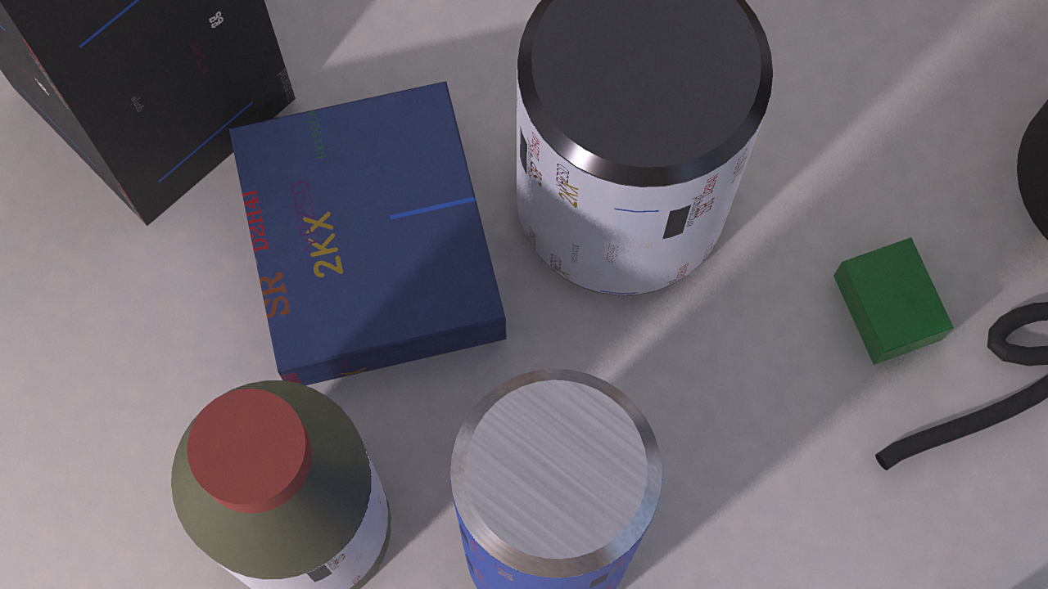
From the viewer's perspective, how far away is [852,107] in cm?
56.0

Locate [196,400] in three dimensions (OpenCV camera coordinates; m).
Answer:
(-0.111, 0.036, 0.525)

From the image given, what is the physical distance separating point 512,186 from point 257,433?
184mm

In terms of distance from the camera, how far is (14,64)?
0.486m

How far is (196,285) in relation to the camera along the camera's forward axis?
53.8cm

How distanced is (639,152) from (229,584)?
20.0 centimetres

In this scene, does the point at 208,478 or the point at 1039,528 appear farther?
the point at 1039,528

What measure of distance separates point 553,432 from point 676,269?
14.6 cm

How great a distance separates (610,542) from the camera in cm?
37.8

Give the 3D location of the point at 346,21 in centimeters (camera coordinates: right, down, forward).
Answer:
(-6.5, -10.0, 56.9)

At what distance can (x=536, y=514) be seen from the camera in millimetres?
380

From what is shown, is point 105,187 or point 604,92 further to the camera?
point 105,187

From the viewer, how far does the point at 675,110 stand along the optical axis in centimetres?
43.9

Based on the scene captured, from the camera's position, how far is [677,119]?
43.8 cm

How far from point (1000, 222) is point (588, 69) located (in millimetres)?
186

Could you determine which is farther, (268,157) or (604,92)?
(268,157)

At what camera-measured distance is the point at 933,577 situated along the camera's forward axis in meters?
0.509
